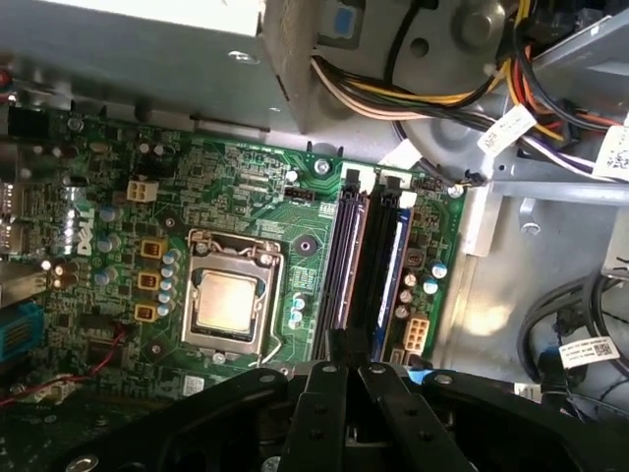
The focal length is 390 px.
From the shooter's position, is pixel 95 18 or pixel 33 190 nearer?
pixel 95 18

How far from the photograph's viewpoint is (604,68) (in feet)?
0.472

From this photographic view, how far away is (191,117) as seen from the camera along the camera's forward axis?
0.687ft

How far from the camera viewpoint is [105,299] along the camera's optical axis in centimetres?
22.0

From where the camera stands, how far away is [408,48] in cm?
20.4

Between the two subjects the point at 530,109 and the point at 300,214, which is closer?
the point at 530,109

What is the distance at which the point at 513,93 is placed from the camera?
0.169m

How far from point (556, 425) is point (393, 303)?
10.9cm

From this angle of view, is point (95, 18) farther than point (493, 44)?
No

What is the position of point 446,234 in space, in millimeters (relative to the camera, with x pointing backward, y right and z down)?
(-211, 71, -3)

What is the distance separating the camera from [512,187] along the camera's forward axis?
7.31 inches

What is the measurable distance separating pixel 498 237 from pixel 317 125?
0.404 feet

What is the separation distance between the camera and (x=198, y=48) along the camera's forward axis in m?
0.075

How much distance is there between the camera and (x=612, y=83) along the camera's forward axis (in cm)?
15.8

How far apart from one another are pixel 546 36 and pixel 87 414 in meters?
0.276

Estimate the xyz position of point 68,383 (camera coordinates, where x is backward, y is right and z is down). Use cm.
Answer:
(-22.9, -14.7, 8.5)

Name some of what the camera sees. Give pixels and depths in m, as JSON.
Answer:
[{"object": "motherboard", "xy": [247, 197], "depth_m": 0.209}]

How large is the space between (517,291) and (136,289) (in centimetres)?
22.3
